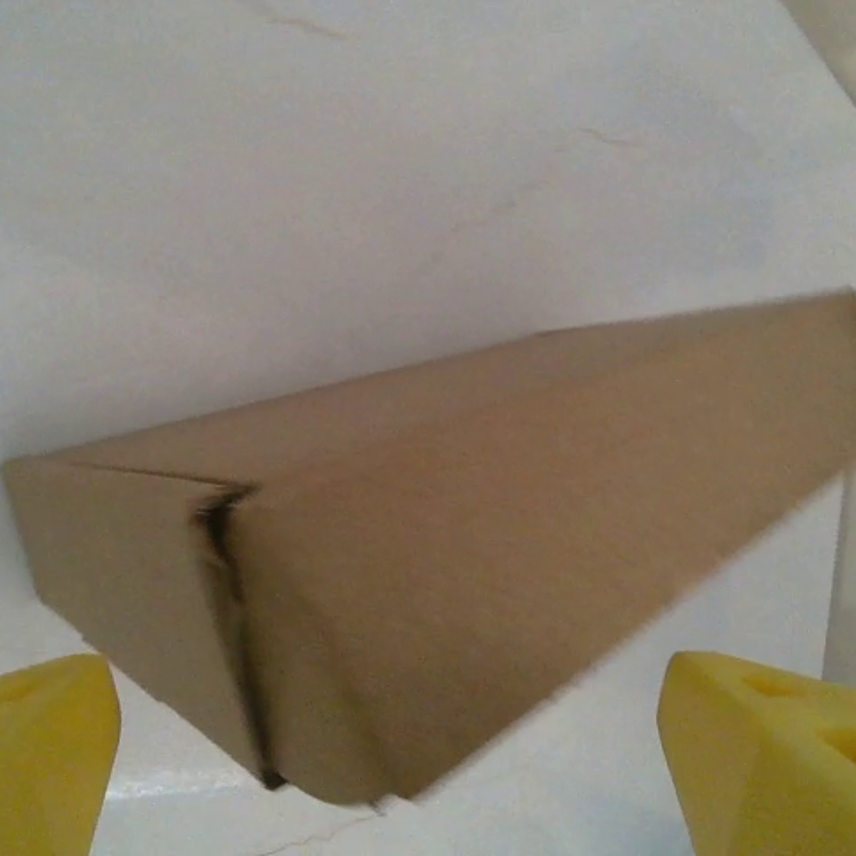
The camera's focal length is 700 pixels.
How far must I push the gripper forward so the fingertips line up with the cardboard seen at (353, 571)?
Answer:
1.6 centimetres
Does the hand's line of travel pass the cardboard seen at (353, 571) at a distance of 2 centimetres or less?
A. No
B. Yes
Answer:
B
